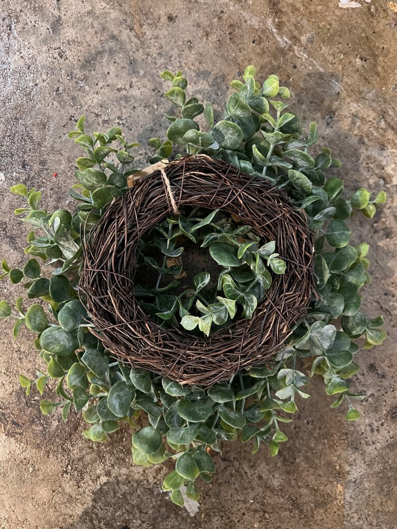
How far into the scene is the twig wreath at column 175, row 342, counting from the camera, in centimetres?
It's roughly 40.6 cm from the lens.

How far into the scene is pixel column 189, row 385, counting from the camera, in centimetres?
It's roughly 42.0 cm from the lens.

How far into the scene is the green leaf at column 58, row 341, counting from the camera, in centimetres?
It's roughly 40.8 cm from the lens.

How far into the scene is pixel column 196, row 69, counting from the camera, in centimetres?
It's roughly 49.0 cm from the lens.

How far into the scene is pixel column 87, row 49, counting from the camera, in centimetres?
It's roughly 49.1 cm from the lens.

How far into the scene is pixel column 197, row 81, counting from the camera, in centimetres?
It's roughly 49.0 cm from the lens.

